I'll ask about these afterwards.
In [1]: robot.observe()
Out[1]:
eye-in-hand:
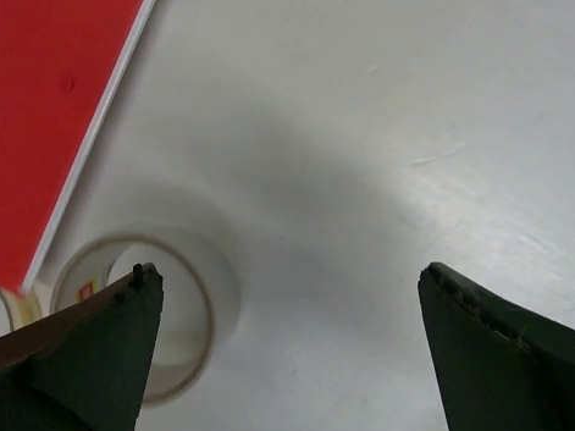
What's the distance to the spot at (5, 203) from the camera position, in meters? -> approximately 0.253 m
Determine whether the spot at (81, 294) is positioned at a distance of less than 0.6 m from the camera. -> yep
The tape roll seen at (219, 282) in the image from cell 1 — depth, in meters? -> approximately 0.267 m
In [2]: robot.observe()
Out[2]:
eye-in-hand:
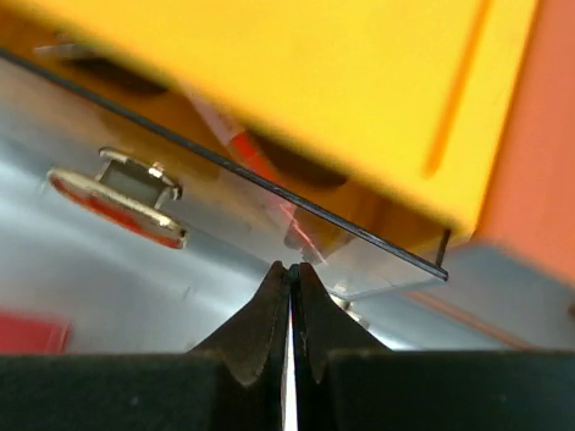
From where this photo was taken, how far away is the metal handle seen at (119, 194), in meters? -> approximately 0.152 m
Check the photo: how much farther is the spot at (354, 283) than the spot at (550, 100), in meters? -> approximately 0.069 m
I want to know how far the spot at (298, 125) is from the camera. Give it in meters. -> approximately 0.114 m
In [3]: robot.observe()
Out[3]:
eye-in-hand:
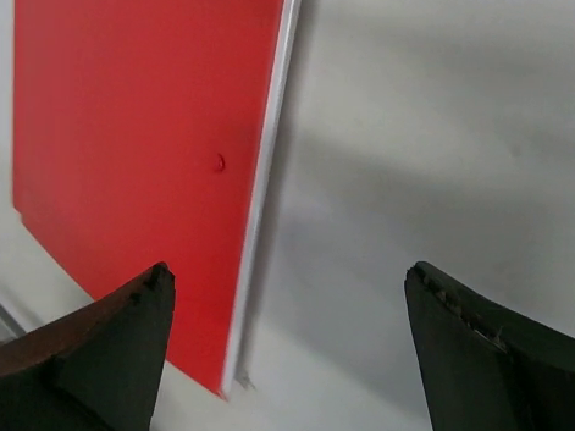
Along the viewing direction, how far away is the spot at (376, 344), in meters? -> approximately 0.194 m
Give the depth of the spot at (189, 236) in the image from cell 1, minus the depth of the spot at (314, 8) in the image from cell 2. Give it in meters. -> 0.144 m
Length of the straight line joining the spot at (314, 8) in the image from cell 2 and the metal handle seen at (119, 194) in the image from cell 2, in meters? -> approximately 0.082 m
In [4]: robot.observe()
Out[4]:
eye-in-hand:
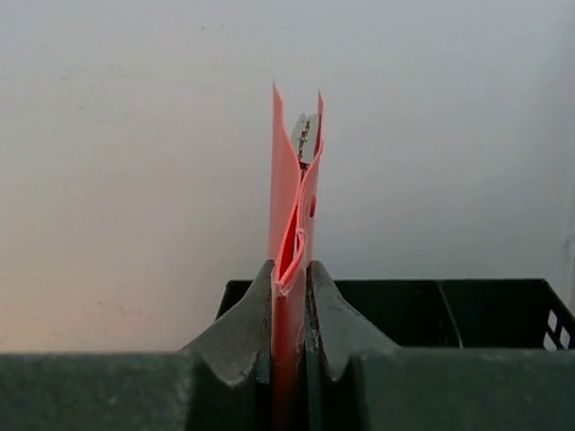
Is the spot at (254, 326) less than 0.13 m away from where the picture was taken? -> yep
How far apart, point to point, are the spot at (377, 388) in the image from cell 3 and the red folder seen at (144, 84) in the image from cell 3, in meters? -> approximately 0.179 m
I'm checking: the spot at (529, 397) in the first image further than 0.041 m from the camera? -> yep
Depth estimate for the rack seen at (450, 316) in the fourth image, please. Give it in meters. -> approximately 0.329 m
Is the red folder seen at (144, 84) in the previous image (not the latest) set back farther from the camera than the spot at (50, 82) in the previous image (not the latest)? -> nope
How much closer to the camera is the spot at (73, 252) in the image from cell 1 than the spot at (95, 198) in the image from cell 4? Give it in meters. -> 0.139 m
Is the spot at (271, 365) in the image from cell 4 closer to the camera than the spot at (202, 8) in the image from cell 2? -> yep
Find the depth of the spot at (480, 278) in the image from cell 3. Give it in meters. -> approximately 0.164 m
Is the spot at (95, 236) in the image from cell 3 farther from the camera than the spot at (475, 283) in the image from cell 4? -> nope
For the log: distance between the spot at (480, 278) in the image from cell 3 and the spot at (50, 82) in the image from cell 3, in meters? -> approximately 0.274 m
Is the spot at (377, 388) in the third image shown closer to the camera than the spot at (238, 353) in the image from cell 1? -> yep
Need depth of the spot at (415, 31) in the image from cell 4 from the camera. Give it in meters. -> approximately 0.376 m
